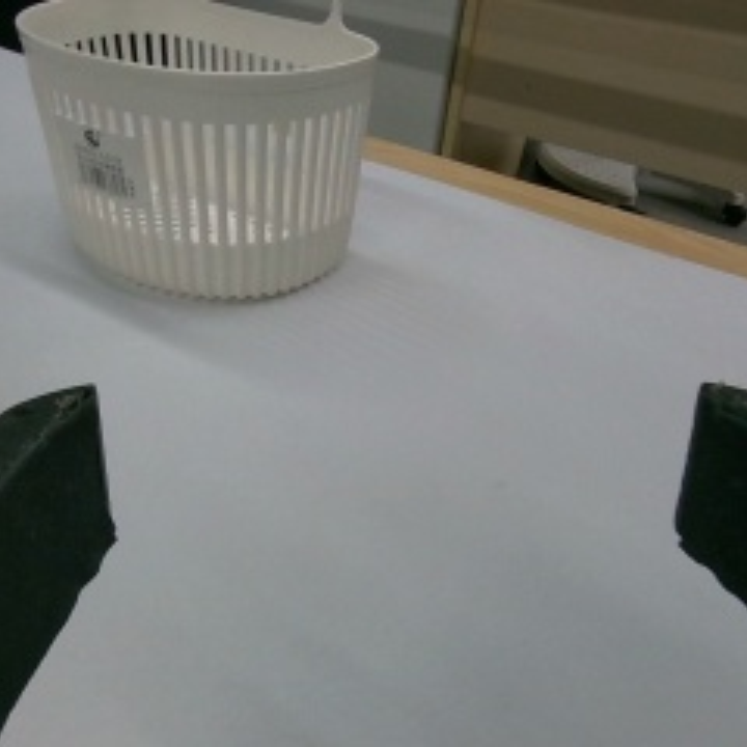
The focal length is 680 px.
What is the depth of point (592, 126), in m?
1.357
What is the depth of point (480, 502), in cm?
22.3
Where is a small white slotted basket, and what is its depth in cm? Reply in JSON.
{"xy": [200, 94], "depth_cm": 24.3}
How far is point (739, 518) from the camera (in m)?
0.086
